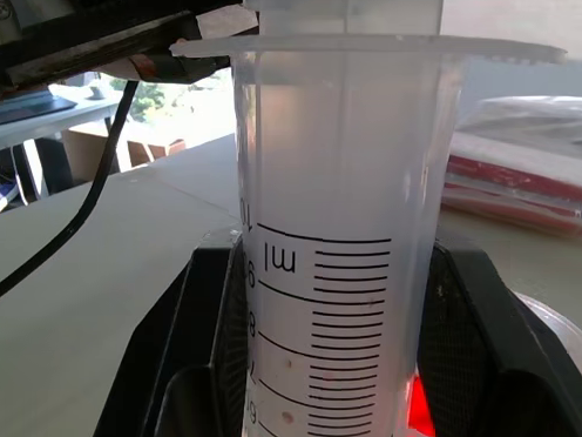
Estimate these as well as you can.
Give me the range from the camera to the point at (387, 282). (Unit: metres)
0.074 metres
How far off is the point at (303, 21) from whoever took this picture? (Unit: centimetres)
6.8 centimetres
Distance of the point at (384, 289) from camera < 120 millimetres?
Yes
